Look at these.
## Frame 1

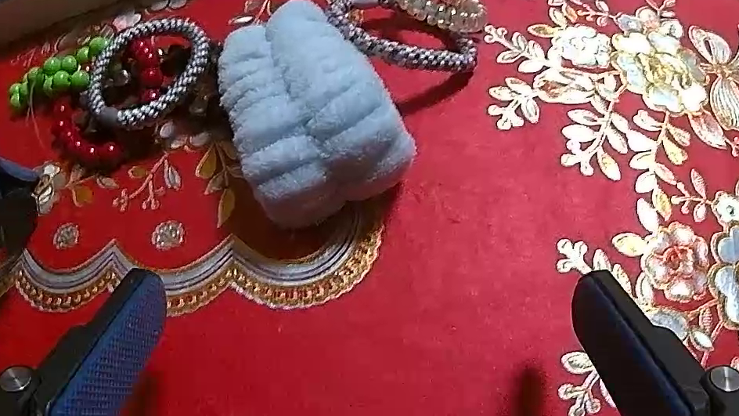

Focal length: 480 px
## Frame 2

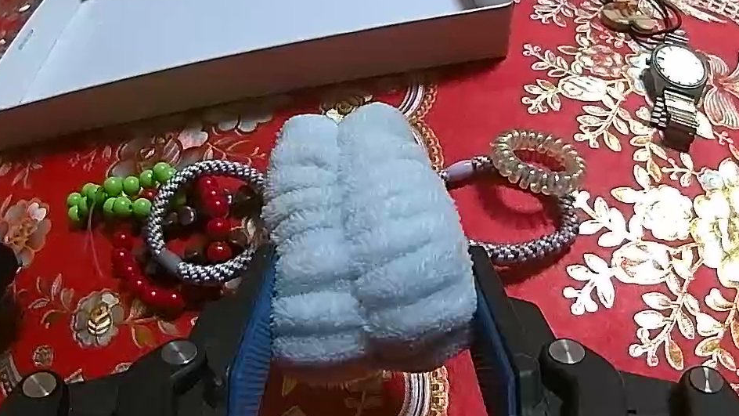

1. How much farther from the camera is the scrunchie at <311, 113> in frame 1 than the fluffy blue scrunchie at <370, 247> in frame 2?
35mm
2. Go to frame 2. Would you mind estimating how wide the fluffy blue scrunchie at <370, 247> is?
~46mm
